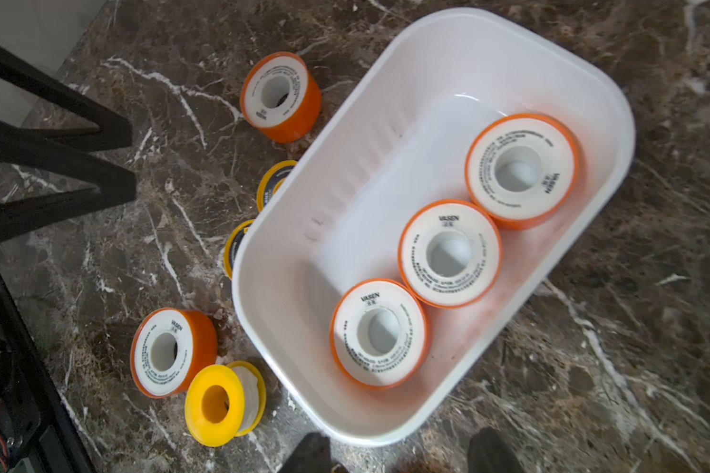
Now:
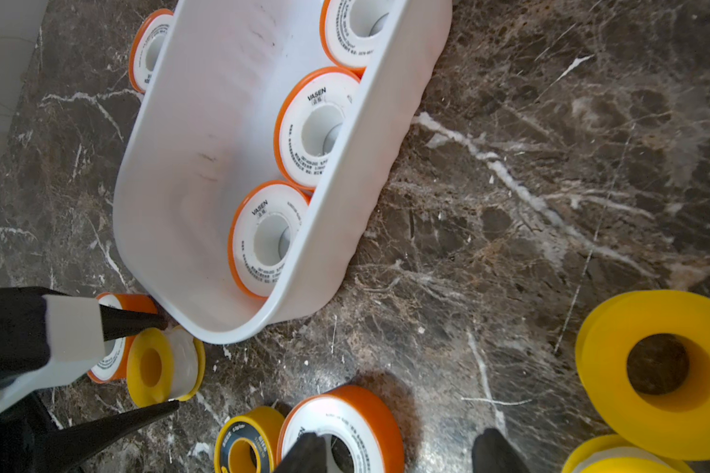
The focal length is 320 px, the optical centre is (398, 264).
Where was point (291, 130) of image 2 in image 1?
[417, 239]
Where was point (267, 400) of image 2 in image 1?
[328, 462]
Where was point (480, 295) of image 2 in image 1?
[554, 438]
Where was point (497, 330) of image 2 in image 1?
[564, 472]
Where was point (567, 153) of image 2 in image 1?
[652, 348]
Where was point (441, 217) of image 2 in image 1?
[532, 358]
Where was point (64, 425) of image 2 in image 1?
[76, 412]
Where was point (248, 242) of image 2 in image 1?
[352, 325]
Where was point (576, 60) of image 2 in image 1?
[674, 275]
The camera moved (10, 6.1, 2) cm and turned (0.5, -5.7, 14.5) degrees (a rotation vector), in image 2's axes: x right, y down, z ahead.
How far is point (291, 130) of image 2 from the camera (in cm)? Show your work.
Match in image 1: (417, 239)
Lens distortion: small, but non-square pixels can throw off triangulation
Depth ≈ 20.6 cm
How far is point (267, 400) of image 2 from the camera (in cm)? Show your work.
Match in image 1: (328, 462)
Lens distortion: small, but non-square pixels can throw off triangulation
Depth ≈ 22.8 cm
